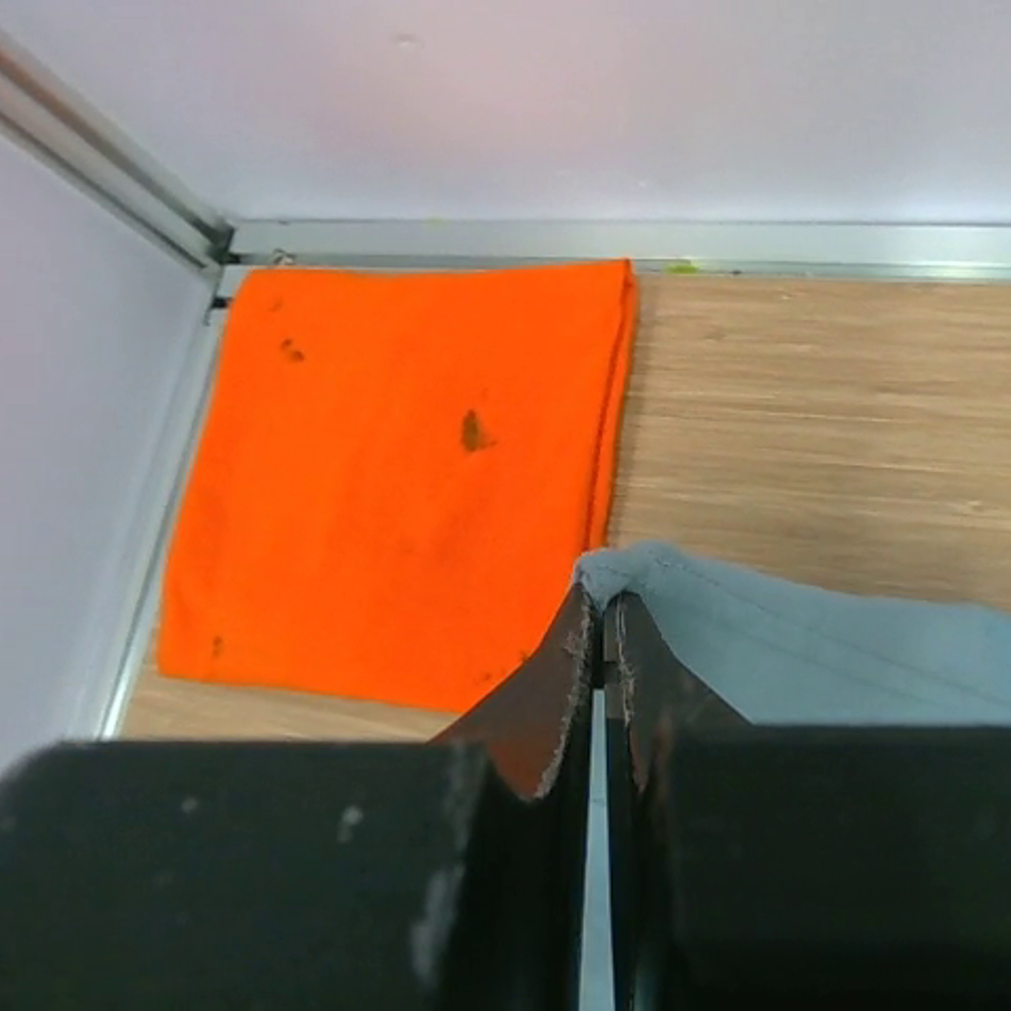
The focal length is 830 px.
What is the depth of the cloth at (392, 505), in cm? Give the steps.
Physical size: about 20.7 cm
Edges: (369, 698), (421, 274)
Size in pixels = sqrt((421 - 369)^2 + (698 - 274)^2) = 427 px
Depth = focal length * physical size / size in pixels = 830 * 20.7 / 427 = 40.2 cm
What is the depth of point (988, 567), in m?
0.33
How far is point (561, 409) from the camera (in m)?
0.37
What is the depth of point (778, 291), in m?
0.38
